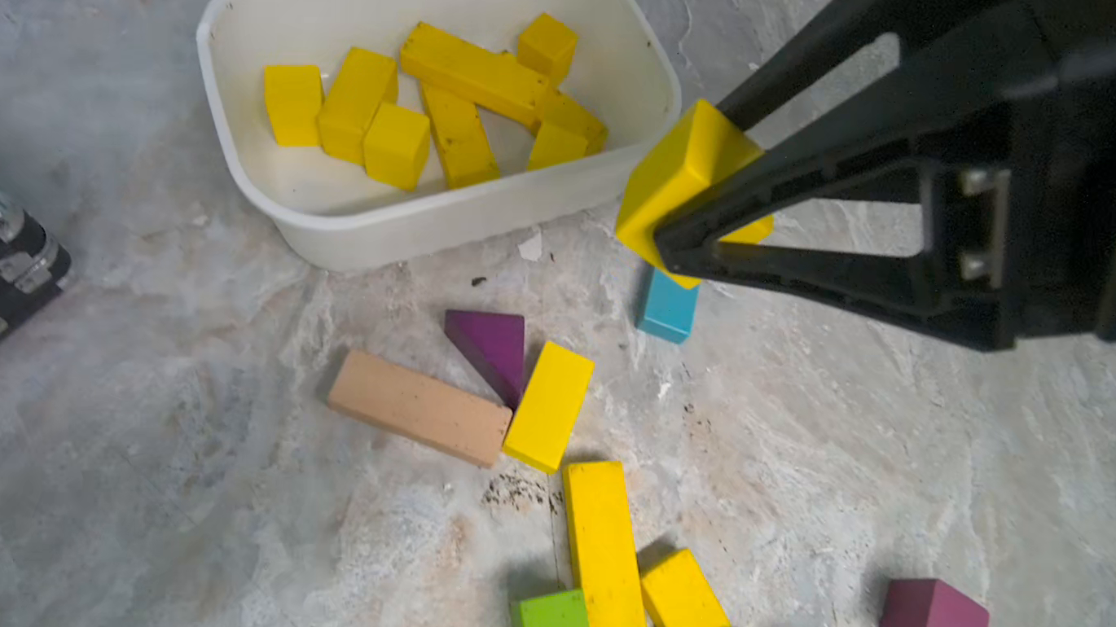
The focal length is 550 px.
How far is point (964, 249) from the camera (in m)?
0.110
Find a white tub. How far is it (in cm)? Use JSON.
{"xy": [290, 15], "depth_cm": 31.5}
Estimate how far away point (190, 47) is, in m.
0.352
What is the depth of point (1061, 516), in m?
0.331
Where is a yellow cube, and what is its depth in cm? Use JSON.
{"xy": [366, 79], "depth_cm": 32.4}
